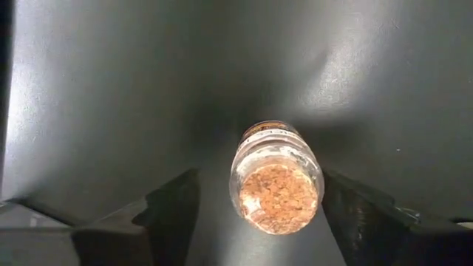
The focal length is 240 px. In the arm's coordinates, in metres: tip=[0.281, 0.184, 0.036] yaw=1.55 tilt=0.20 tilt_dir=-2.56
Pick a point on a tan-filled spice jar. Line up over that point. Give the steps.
Tan-filled spice jar: at (276, 178)
Going straight down, the gripper lands at: (260, 176)
Gap right in the picture: about 0.007 m
Gap up in the picture: about 0.007 m
Picture right, in the arm's axes = (cos(yaw), sin(yaw)) = (cos(1.55), sin(1.55)) = (0.021, 1.000)
Picture up, in the arm's axes = (-sin(yaw), cos(yaw)) = (-1.000, 0.021)
Move = gap right * picture right + gap up * picture up = 0.007 * (0.021, 1.000) + 0.007 * (-1.000, 0.021) = (-0.007, 0.007) m
Target = tip + move = (0.281, 0.184) + (-0.007, 0.007) = (0.274, 0.191) m
Length of the move = sqrt((-0.007)^2 + 0.007^2) = 0.010 m
Lined up before moving (within 0.02 m)? 0.010 < 0.02, so yes
